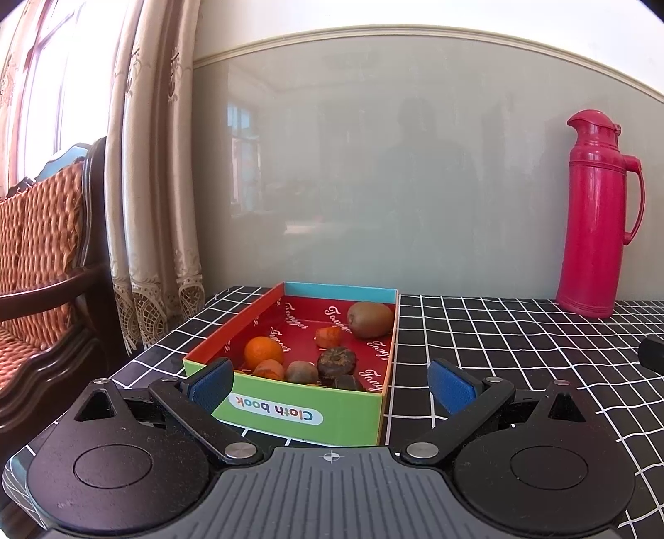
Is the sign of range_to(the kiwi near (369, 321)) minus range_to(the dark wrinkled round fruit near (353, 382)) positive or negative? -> Positive
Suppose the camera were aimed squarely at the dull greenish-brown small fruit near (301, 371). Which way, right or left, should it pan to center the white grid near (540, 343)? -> Right
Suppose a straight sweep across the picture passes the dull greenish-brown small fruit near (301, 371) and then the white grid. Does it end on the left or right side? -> Right
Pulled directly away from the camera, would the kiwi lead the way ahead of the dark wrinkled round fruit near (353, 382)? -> Yes
